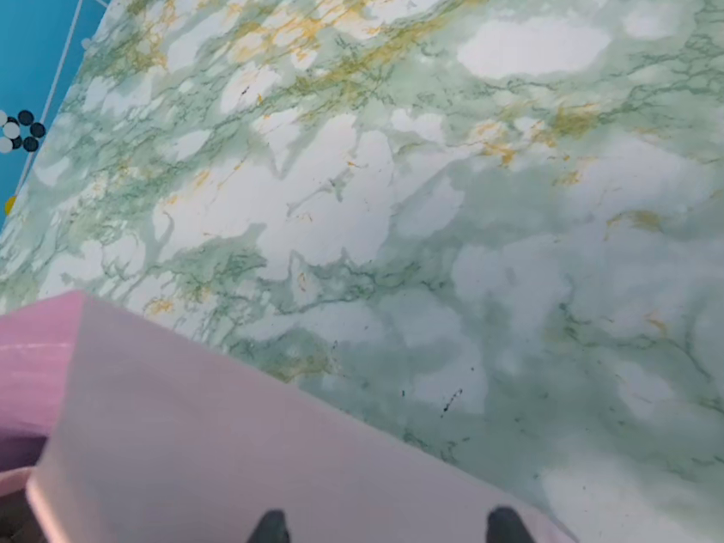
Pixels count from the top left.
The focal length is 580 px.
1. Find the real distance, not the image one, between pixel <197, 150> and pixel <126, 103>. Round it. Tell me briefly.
As the crow flies, pixel <197, 150> to pixel <126, 103> is 15 cm.
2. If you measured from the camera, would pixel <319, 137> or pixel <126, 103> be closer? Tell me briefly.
Comparing pixel <319, 137> and pixel <126, 103>, the smaller distance from the camera belongs to pixel <319, 137>.
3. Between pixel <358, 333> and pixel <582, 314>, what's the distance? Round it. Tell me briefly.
The segment joining pixel <358, 333> and pixel <582, 314> has a length of 11 cm.
